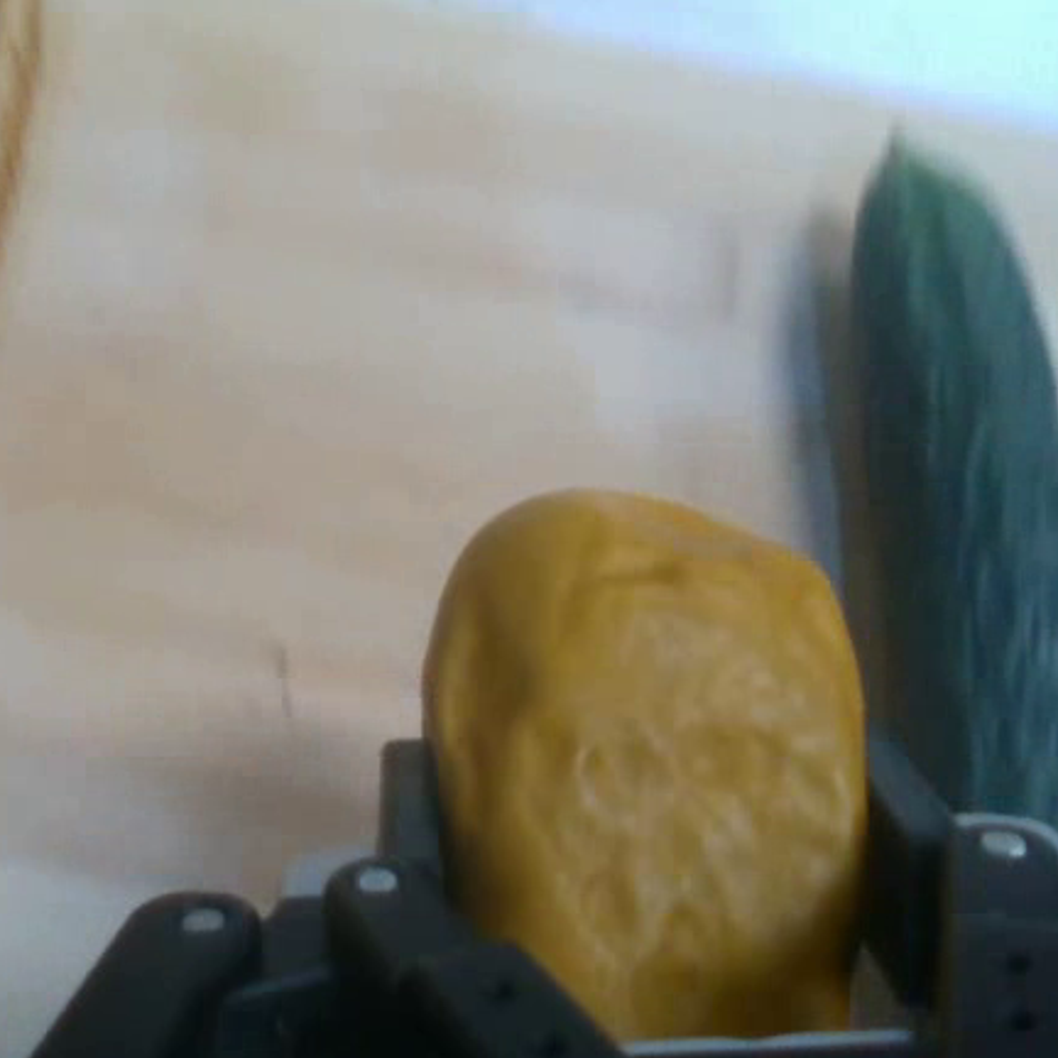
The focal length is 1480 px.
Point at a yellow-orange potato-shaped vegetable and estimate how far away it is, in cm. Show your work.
Position in the image: (645, 682)
Opposite edges: (438, 769), (862, 758)
Size in the image = √((862 - 438)² + (769 - 758)²) = 424 px
Real size ≈ 4.4 cm
Distance from the camera = focal length · real size / size in the image = 1480 · 4.4 / 424 = 15.4 cm
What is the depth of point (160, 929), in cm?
13.0
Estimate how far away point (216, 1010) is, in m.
0.125
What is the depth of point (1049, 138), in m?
0.359
